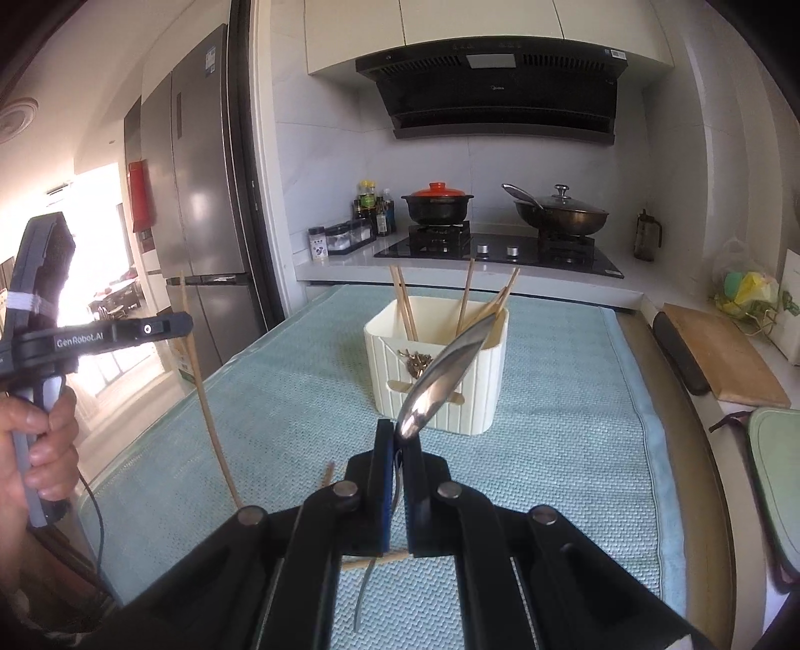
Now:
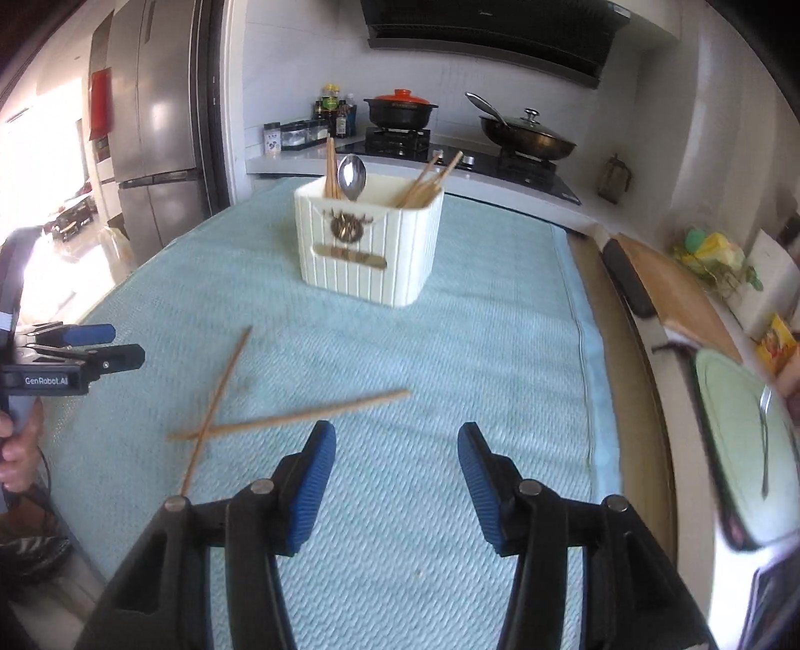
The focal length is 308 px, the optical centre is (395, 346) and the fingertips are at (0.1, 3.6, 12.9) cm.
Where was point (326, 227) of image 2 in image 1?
[402, 366]
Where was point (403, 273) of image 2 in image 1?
[480, 406]
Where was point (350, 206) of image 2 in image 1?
[425, 347]
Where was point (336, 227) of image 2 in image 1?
[412, 367]
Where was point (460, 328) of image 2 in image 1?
[535, 448]
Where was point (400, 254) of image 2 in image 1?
[477, 389]
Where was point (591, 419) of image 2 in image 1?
[658, 512]
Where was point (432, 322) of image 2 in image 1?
[509, 446]
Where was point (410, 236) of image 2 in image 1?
[486, 372]
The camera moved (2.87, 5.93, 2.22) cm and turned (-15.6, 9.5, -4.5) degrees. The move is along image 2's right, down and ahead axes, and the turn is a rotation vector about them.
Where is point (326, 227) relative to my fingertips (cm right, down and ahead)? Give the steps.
In image 1: (402, 366)
Lens distortion: too large to triangulate
Depth by eye: about 32.3 cm
Right of the camera: about -7.7 cm
Down from the camera: about -13.4 cm
From the fingertips = (right, down, depth) - fingertips = (-7.7, -13.4, 32.3) - (0.1, 3.6, 12.9) = (-7.8, -17.0, 19.4) cm
Between the fingers? no
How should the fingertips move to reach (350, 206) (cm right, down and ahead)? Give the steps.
In image 1: (425, 347)
Lens distortion: too large to triangulate
Depth by eye: about 29.5 cm
Right of the camera: about -4.7 cm
Down from the camera: about -14.6 cm
From the fingertips = (right, down, depth) - fingertips = (-4.7, -14.6, 29.5) - (0.1, 3.6, 12.9) = (-4.8, -18.2, 16.6) cm
Between the fingers? no
